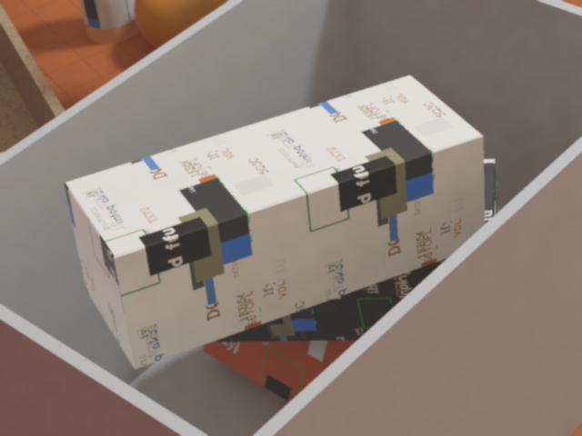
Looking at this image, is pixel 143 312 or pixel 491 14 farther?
pixel 491 14

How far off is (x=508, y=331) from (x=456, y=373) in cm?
4.6

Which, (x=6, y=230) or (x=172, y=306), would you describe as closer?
(x=172, y=306)

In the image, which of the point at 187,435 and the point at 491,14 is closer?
the point at 187,435

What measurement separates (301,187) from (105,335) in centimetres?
24.3

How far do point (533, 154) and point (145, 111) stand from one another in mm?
257

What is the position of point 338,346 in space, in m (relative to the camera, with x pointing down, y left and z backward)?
(0.078, -0.029, -0.908)

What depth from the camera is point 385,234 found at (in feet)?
2.594

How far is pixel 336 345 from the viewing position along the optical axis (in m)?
0.909

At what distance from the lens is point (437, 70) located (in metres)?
0.988

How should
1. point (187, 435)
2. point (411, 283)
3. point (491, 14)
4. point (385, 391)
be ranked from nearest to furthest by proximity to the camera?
1. point (187, 435)
2. point (385, 391)
3. point (411, 283)
4. point (491, 14)

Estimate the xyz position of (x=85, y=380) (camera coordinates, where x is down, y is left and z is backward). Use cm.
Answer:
(7.6, 9.5, -69.7)

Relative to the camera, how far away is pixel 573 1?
128.4cm

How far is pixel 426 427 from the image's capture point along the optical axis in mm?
764

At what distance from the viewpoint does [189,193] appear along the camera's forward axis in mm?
764

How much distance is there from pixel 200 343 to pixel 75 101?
0.518m

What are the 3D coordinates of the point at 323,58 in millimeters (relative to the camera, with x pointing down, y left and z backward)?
(-108, -22, -1013)

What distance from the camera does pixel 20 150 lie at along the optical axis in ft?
2.725

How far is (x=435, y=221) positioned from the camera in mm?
801

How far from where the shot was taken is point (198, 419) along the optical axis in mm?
957

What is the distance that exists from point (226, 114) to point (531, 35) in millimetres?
198

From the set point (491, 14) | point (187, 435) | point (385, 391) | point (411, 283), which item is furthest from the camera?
point (491, 14)

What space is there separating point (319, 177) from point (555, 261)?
5.56 inches
